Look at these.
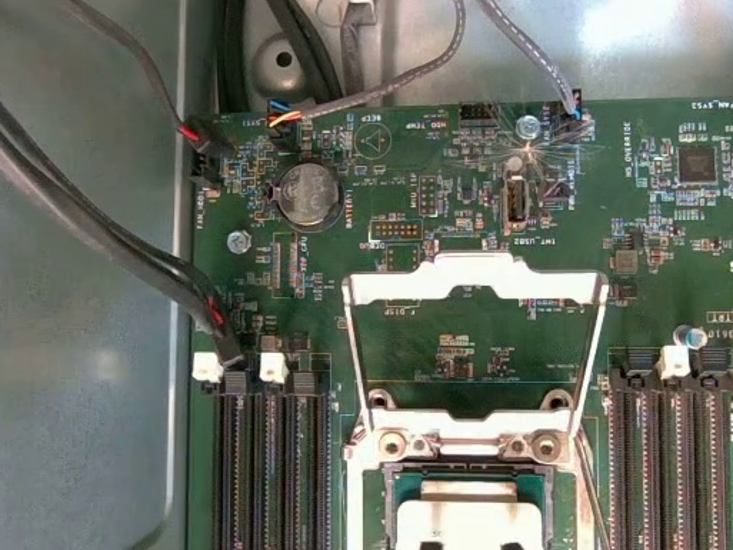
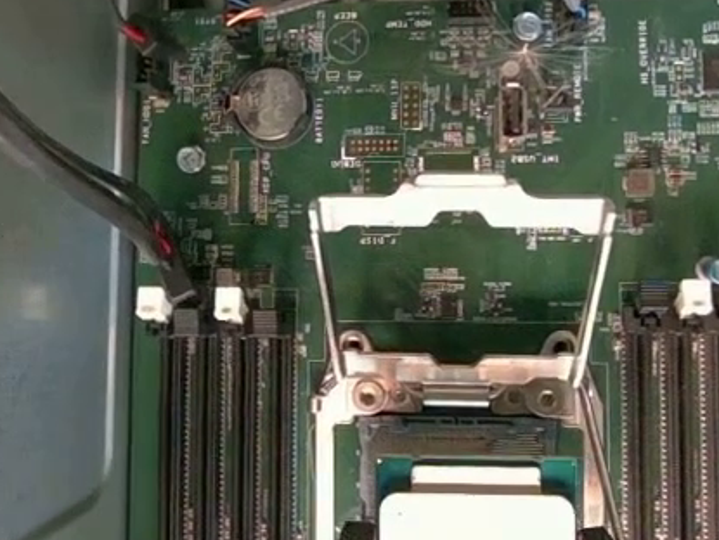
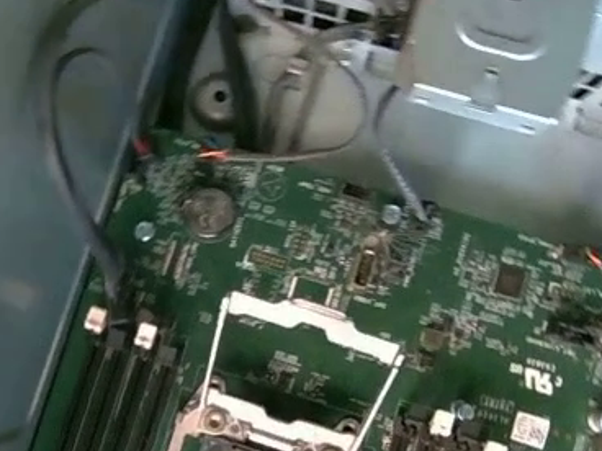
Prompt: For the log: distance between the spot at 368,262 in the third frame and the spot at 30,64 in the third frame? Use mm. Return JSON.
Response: {"result_mm": 143}

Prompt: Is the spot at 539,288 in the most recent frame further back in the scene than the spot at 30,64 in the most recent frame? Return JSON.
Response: {"result": true}

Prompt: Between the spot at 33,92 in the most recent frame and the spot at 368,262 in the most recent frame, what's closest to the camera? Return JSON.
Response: {"result": "spot at 33,92 in the most recent frame"}

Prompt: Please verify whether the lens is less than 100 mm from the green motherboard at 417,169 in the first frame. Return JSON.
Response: {"result": false}

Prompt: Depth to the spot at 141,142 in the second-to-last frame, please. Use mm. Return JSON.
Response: {"result_mm": 187}

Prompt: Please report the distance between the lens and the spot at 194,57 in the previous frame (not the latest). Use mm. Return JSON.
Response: {"result_mm": 186}

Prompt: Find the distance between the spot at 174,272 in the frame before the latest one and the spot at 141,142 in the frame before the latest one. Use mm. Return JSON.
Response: {"result_mm": 42}

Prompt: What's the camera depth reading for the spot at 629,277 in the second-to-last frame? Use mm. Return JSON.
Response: {"result_mm": 176}

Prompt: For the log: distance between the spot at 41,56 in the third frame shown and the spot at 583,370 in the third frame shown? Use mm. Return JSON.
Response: {"result_mm": 224}

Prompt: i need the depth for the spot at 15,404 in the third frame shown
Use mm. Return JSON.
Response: {"result_mm": 224}

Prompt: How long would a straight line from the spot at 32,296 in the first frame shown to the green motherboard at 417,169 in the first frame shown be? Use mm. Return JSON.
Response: {"result_mm": 108}

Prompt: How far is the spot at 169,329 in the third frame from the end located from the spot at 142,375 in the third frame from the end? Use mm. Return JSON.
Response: {"result_mm": 19}

